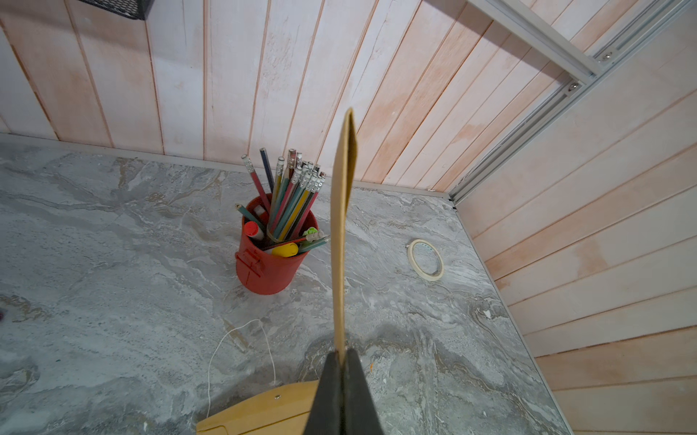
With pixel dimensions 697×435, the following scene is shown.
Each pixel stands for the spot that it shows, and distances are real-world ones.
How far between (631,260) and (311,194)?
61.9cm

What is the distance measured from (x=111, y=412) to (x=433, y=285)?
0.509 metres

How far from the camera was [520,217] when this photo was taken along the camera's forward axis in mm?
622

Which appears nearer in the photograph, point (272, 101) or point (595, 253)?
point (272, 101)

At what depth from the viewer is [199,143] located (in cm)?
44.3

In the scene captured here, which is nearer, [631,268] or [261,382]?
[261,382]

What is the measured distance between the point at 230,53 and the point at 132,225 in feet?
0.883

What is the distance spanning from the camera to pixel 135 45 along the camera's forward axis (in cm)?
31.7

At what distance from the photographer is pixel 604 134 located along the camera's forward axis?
1.618ft

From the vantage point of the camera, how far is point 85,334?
0.268 m

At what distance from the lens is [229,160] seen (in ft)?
1.592

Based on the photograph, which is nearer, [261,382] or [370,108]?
[261,382]

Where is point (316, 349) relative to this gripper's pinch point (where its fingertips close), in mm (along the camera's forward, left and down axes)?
(262, 38, 124)

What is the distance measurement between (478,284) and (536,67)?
1.460 feet

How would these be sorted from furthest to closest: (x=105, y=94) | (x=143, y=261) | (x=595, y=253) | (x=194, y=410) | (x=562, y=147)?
1. (x=562, y=147)
2. (x=595, y=253)
3. (x=105, y=94)
4. (x=143, y=261)
5. (x=194, y=410)

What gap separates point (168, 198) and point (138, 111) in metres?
0.134

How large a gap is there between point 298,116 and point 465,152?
0.446m

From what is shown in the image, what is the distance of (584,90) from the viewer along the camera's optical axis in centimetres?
51.0

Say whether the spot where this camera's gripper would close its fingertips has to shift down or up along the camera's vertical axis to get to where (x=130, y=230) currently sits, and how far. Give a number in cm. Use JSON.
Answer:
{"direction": "up", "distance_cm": 4.1}

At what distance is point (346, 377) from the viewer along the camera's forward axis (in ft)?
0.255

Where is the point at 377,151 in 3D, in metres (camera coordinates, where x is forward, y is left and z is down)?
(0.567, -0.081, -0.155)

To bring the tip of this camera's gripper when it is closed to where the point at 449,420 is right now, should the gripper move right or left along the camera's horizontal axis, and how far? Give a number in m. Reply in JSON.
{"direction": "right", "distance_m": 0.169}

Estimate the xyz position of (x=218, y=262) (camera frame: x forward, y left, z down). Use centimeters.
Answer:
(36.5, 18.5, 5.6)

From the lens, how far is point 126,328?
0.932 ft

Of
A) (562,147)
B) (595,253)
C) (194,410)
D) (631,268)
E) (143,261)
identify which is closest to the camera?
(194,410)

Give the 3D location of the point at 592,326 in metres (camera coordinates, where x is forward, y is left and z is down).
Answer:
(0.508, -0.522, 0.203)

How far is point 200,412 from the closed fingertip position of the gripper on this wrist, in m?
0.282
